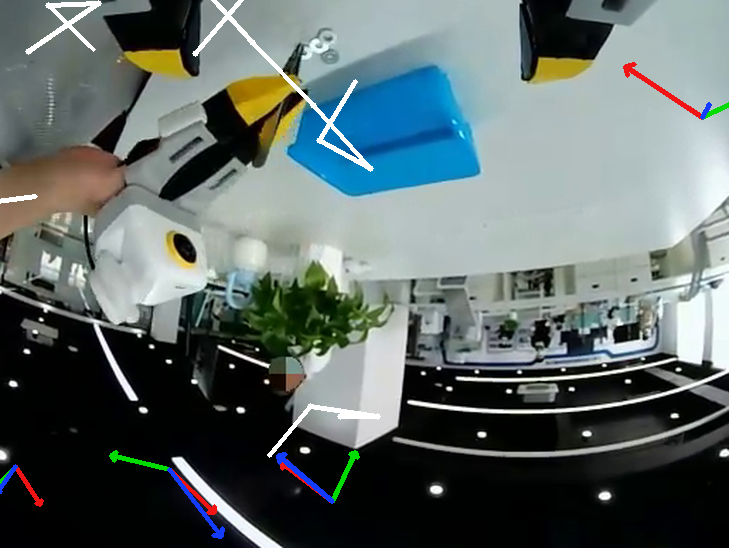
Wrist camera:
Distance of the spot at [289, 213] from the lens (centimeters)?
59.3
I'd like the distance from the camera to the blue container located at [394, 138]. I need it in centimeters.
31.1
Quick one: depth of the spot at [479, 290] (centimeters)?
262.1
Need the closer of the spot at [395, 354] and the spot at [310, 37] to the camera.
spot at [310, 37]
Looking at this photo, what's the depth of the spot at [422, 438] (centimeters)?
350.3
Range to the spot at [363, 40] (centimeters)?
18.2
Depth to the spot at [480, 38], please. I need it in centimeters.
16.6
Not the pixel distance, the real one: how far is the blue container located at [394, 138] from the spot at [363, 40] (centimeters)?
13.7
